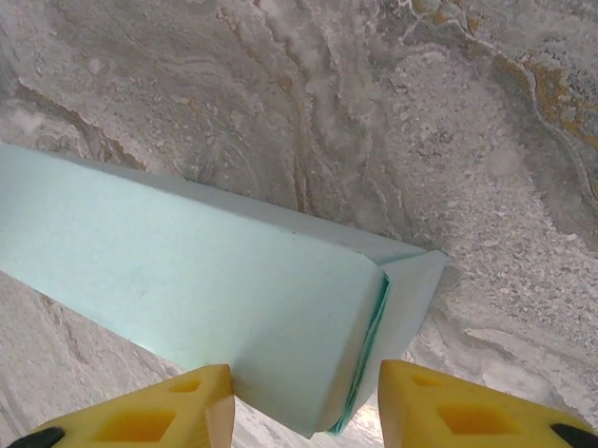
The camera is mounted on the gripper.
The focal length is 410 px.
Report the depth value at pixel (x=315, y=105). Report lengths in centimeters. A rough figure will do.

21 centimeters

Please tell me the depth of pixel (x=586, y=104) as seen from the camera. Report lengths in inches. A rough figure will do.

6 inches

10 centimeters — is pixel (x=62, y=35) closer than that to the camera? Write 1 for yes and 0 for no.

0

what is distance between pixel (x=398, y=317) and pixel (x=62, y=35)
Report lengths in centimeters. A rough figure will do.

31 centimeters

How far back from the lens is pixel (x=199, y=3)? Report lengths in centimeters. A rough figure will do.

24 centimeters

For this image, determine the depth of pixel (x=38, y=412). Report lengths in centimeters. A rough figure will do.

31 centimeters

